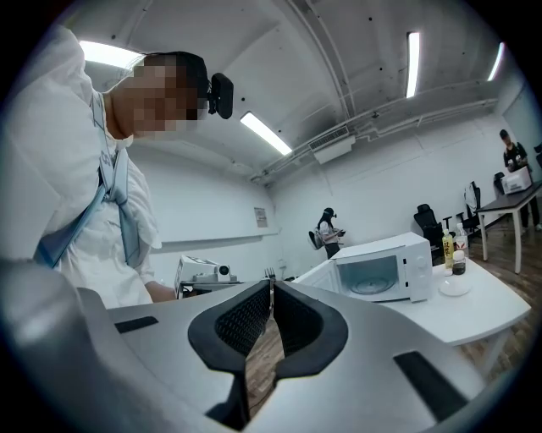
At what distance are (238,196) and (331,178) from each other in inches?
89.37

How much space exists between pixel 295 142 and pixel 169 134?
254.6 centimetres

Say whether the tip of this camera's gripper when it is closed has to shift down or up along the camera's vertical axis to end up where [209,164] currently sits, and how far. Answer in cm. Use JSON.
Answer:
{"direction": "up", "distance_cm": 117.8}

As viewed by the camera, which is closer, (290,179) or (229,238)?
(229,238)

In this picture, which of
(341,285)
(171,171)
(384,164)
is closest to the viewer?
(341,285)

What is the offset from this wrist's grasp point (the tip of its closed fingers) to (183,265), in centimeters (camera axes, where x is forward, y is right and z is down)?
(6.0, -12.8, 2.2)

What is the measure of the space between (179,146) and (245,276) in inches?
109.11

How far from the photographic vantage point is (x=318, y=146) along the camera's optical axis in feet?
7.648

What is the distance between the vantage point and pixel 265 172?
287.2cm

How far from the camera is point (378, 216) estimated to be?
230.0 cm

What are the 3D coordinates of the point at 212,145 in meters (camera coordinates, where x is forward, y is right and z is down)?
(2.124, -1.120, -1.370)

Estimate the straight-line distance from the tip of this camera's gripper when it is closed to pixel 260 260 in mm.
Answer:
2984

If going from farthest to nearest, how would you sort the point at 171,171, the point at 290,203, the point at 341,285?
1. the point at 290,203
2. the point at 171,171
3. the point at 341,285

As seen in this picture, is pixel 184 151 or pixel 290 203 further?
pixel 290 203

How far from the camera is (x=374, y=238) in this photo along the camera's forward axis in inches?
91.36

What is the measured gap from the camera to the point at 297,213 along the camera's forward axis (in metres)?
3.382

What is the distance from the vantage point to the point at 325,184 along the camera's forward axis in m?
2.971

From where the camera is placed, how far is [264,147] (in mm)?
2633

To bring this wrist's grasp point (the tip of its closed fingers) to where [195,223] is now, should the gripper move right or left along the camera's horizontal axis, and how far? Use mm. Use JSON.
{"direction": "left", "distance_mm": 1286}

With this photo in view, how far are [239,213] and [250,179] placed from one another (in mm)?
1038

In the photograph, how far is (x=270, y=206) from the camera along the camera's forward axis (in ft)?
12.217

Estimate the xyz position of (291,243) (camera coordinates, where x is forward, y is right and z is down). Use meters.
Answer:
(3.434, 0.541, 0.743)

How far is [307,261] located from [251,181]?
2.596m

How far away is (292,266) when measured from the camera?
3380mm

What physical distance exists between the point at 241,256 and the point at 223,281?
253.1cm

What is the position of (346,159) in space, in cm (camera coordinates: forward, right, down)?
(267.1, 179.7, -138.4)

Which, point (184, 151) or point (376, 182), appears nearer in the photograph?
point (184, 151)
